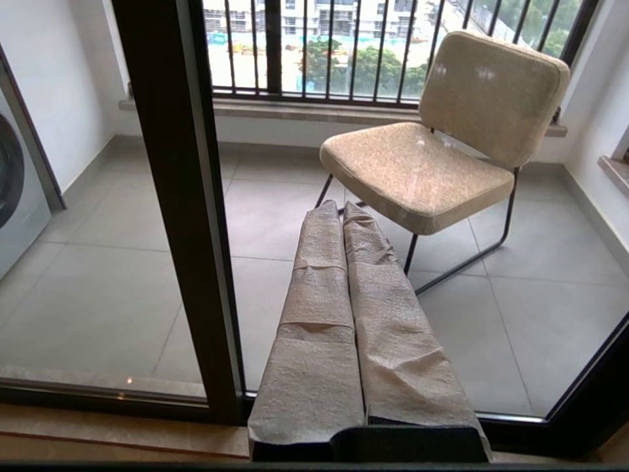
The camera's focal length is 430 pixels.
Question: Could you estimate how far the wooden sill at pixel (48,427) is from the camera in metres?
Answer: about 1.14 m

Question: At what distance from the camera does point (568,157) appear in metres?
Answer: about 2.06 m

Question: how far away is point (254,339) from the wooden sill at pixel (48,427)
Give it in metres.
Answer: about 0.62 m

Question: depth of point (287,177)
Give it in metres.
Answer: about 2.02 m

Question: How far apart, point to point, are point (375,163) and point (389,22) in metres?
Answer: about 0.76 m

